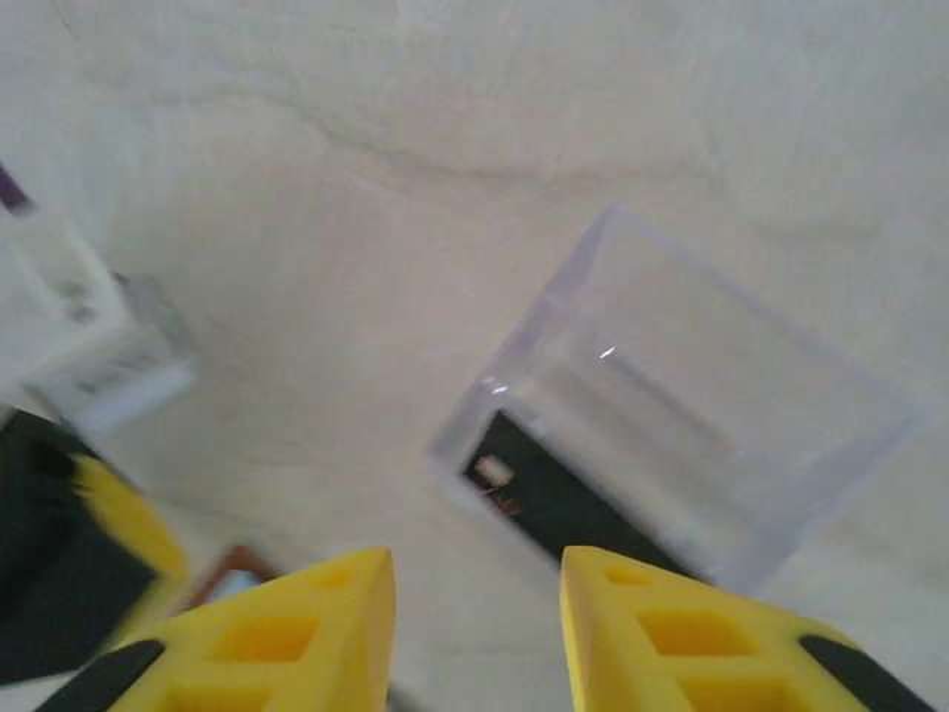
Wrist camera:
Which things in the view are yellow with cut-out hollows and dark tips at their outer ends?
They are the two jaws of the gripper.
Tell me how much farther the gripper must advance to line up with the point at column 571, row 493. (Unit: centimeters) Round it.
The point at column 571, row 493: 8 centimetres.
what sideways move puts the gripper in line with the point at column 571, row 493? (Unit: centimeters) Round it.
About 3 centimetres to the right, I think.
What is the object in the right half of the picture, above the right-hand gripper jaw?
It is a clear plastic box or tray with a black strip along one side.
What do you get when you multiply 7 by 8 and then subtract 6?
You get 50.
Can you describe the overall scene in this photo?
A gripper's two jaws reach in from the bottom edge over a pale surface marked with faint, vein-like lines. A see-through container lies on the right, while several blurry objects, some white and some dark, are cut off along the left side.
